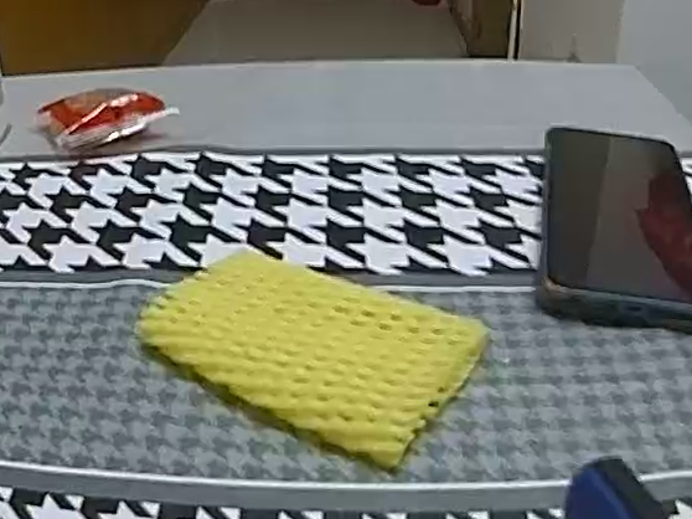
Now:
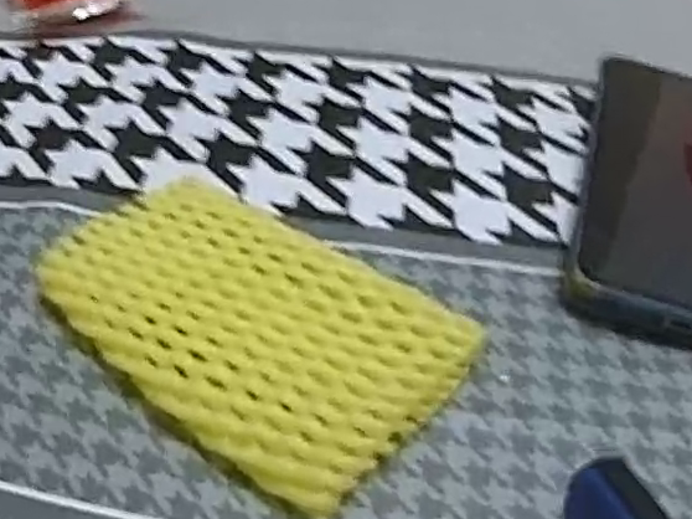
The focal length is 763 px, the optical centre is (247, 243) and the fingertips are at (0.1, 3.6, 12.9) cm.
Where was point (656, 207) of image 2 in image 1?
[603, 232]
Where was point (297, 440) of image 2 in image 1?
[366, 407]
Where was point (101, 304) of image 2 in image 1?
[197, 339]
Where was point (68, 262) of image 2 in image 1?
[163, 313]
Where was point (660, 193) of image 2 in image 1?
[604, 221]
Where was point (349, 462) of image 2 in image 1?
[406, 417]
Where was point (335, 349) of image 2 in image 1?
[380, 348]
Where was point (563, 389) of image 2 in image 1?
[550, 363]
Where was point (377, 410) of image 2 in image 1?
[419, 381]
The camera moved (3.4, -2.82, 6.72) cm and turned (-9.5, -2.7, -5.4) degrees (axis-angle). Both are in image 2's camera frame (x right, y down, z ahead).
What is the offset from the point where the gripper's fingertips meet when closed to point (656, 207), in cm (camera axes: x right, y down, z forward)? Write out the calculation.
Match in image 1: (603, 232)
Lens distortion: too large to triangulate
Depth ≈ 23.0 cm
Right of the camera ≈ 13.8 cm
Down from the camera ≈ -1.2 cm
Offset = (right, down, depth) - fingertips = (13.8, -1.2, 23.0) - (0.1, 3.6, 12.9) = (13.7, -4.8, 10.1) cm
Between the fingers? no
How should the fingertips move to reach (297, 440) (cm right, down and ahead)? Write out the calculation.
Match in image 1: (366, 407)
Lens distortion: small
Corrected for the turn = (366, 407) rotated by (9.5, 2.7, 5.4) degrees = (390, 291)
Disparity in y = 291 - 440 = -149 px
Pixels from centre = 291 - 243 = 48 px
Depth = (focal length * move down - pixels from centre * move ahead) / disparity = (763 * (-2.82) - 48 * 6.72) / (-149) = (-2151.66 - 322.56) / (-149) = -2474.22 / (-149) = 16.6 cm
Right of the camera = (x - centre x) * depth / focal length = (297 - 247) * 16.6 / 763 = 1.1 cm
Down from the camera = (y - centre y) * depth / focal length = (440 - 243) * 16.6 / 763 = 4.3 cm
Offset = (right, down, depth) - fingertips = (1.1, 4.3, 16.6) - (0.1, 3.6, 12.9) = (1.0, 0.7, 3.7) cm
Between the fingers? no
